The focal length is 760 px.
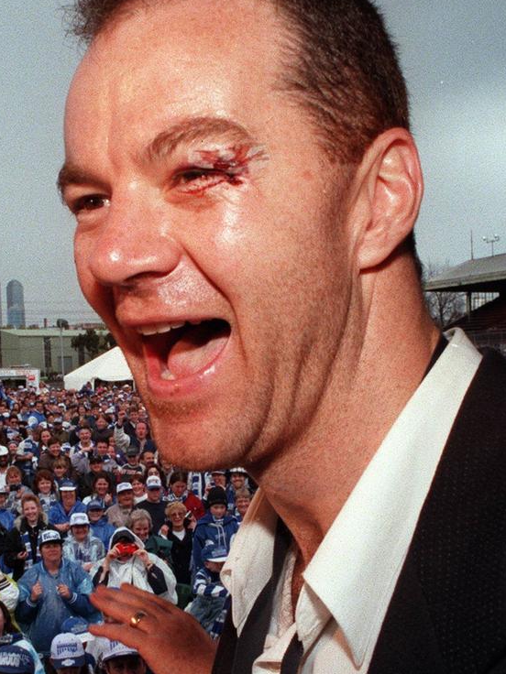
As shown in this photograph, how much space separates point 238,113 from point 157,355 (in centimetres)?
39

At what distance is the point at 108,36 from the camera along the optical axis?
3.91 feet

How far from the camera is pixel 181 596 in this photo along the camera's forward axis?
7866 millimetres

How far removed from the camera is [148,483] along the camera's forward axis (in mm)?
10086

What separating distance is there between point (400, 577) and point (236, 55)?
0.76 m

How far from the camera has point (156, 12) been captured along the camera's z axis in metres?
1.15

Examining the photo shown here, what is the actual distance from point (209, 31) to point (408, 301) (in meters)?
0.53

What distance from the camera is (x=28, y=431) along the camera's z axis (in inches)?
680

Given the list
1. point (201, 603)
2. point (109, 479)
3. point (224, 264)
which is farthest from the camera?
point (109, 479)

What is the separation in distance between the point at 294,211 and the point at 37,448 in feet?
49.3

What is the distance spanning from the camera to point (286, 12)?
1.14 meters

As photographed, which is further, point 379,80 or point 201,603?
point 201,603

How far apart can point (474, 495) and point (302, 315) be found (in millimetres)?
339

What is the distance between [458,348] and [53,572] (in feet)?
22.5

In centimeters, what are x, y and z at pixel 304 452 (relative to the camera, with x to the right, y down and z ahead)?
(8, 18, 120)

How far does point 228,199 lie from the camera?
1091 mm

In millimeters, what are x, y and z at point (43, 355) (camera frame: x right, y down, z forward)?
(-21550, 1920, 78717)

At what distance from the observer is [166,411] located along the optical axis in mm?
1153

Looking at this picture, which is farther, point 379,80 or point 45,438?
point 45,438

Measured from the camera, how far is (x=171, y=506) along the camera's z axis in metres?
9.17

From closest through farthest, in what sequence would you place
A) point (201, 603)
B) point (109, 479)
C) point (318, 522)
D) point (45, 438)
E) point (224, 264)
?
point (224, 264), point (318, 522), point (201, 603), point (109, 479), point (45, 438)

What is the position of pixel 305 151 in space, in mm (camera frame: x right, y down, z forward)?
(77, -272, 1108)

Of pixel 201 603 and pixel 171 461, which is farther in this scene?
pixel 201 603
